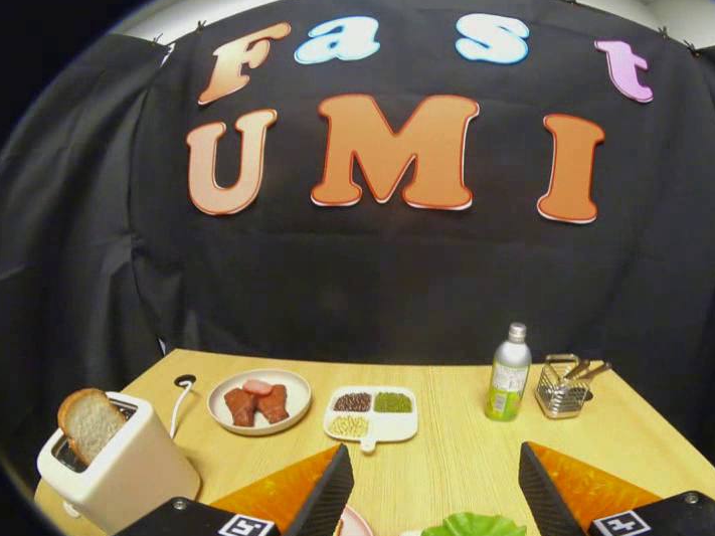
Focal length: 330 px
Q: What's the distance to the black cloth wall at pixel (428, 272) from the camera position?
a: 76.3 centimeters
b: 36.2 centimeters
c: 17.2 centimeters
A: a
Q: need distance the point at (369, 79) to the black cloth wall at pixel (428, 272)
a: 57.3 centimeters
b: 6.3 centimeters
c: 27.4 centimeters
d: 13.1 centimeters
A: a
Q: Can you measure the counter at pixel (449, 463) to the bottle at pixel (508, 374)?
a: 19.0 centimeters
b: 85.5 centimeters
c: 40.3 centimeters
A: a
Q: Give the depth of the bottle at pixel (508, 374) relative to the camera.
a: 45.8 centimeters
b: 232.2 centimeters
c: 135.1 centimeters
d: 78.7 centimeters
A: a
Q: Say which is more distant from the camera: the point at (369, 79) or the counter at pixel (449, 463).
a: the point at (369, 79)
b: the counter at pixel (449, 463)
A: a
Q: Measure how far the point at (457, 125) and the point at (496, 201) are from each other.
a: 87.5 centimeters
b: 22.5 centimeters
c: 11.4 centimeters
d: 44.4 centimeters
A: b
